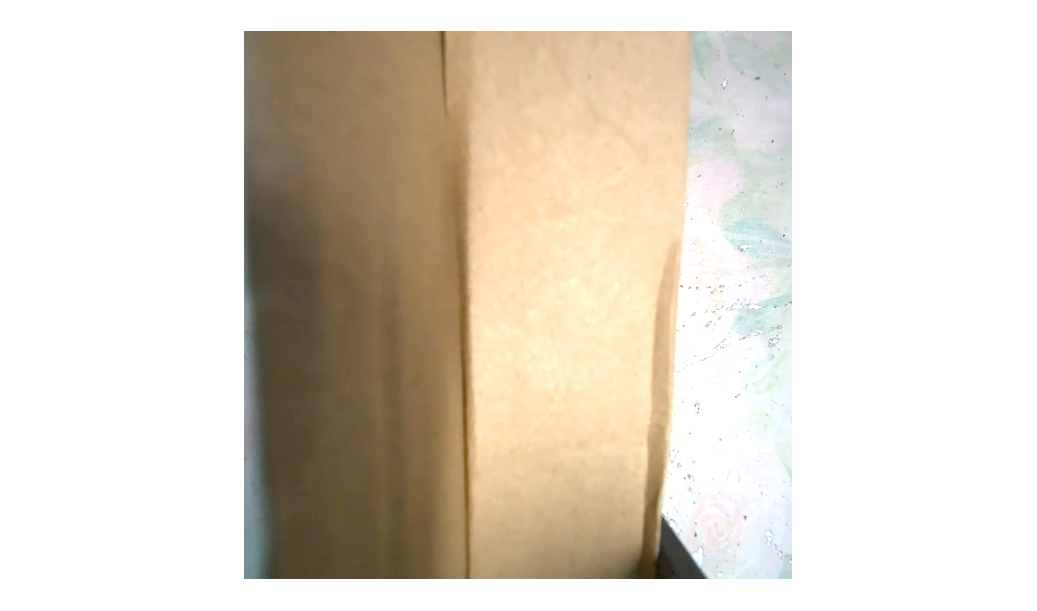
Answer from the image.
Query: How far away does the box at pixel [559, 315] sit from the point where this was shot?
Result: 0.060 m
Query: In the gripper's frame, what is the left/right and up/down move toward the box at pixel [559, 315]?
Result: 0.001 m to the right, 0.063 m up
